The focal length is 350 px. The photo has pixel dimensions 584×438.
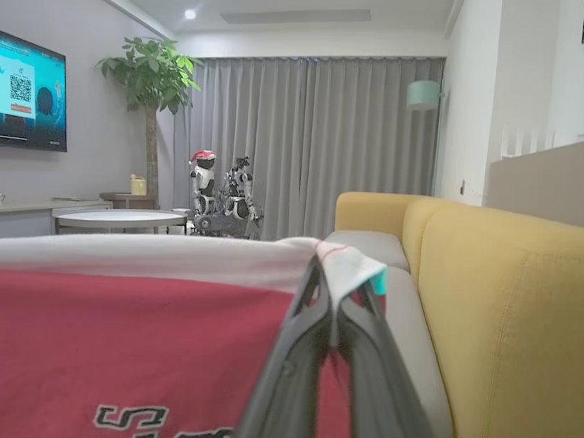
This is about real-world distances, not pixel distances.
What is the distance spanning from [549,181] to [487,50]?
4.045 feet

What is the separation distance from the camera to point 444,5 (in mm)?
3080

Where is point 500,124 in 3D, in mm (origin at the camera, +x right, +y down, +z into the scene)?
(1063, -483, 1683)

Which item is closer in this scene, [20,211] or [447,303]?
[447,303]

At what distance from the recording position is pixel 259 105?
13.408 ft

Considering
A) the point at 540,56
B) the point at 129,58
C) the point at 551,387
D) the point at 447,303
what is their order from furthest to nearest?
the point at 129,58, the point at 540,56, the point at 447,303, the point at 551,387

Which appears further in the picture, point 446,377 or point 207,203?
point 207,203

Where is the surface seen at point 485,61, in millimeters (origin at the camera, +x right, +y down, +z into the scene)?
(1102, -904, 1897)

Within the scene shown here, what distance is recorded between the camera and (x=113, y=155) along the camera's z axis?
3413 mm

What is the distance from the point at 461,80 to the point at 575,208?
2.087 meters

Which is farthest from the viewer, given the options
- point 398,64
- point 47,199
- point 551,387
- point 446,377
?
point 398,64

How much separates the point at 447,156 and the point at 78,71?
10.232 feet

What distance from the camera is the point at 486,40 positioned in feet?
6.256

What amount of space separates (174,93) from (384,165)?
2253mm

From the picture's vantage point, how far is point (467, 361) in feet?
1.992

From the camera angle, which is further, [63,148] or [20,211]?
[63,148]

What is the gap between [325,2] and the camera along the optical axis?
130.79 inches

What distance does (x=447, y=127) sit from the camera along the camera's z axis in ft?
9.987

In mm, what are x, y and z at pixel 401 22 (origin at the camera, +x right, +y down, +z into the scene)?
(1118, -2002, 3509)

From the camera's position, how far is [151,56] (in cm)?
339.7

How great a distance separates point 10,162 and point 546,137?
331.4 centimetres

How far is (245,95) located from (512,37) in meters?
3.001

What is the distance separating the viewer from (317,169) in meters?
3.976
